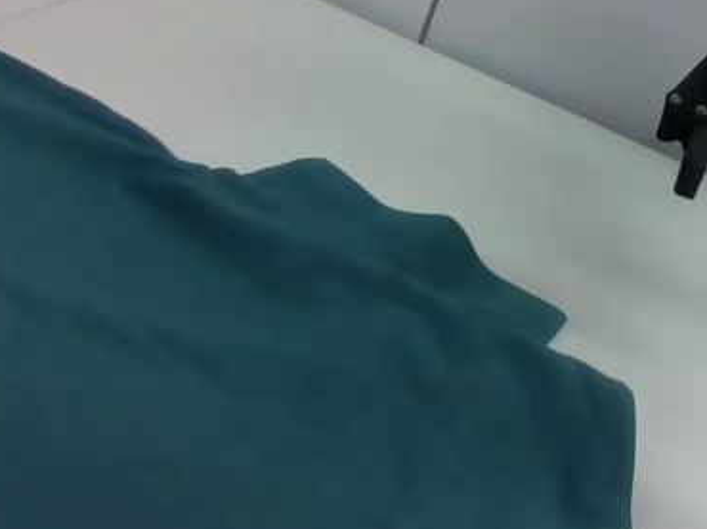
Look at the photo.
[request] Can you tell me which is farther away, the spot at pixel (157, 191) or the spot at pixel (37, 476)?
[A] the spot at pixel (157, 191)
[B] the spot at pixel (37, 476)
[reply] A
[request] If you measured straight from the spot at pixel (455, 384) to the spot at pixel (157, 191) with a ruler, what would you get?
[A] 26.8 in
[B] 13.4 in
[C] 6.7 in
[D] 53.7 in
[reply] C
[request] 10 in: is the spot at pixel (180, 201) farther than that from the camera?
[A] No
[B] Yes
[reply] B
[request] Who is nearer to the camera, the spot at pixel (490, 327) or the spot at pixel (535, 495)?
[A] the spot at pixel (490, 327)
[B] the spot at pixel (535, 495)
[reply] B
[request] 30 in: is the spot at pixel (386, 300) farther than that from the camera?
[A] Yes
[B] No
[reply] B
[request] Please determine how far apart the spot at pixel (180, 201) and the spot at pixel (535, 495) are.
[A] 8.5 in
[B] 4.2 in
[C] 17.4 in
[reply] A
[request] The spot at pixel (455, 384) is how far from the camera?
[A] 33.2 in
[B] 19.8 in
[C] 92.7 in
[D] 55.4 in
[reply] B
